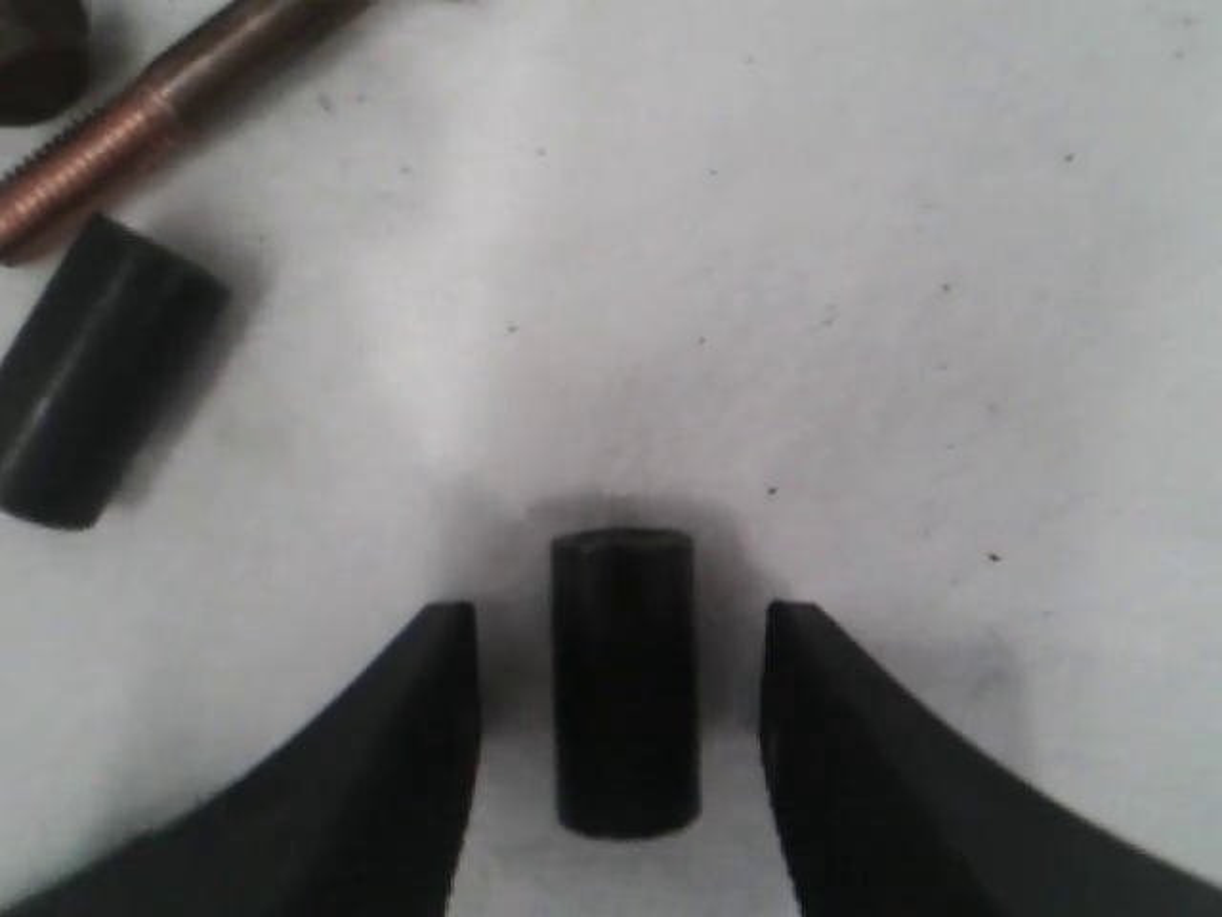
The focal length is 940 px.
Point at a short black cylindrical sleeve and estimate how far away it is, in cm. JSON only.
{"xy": [625, 698], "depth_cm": 10.6}
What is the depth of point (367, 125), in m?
0.118
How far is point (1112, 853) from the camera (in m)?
0.067
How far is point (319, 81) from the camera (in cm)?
11.8
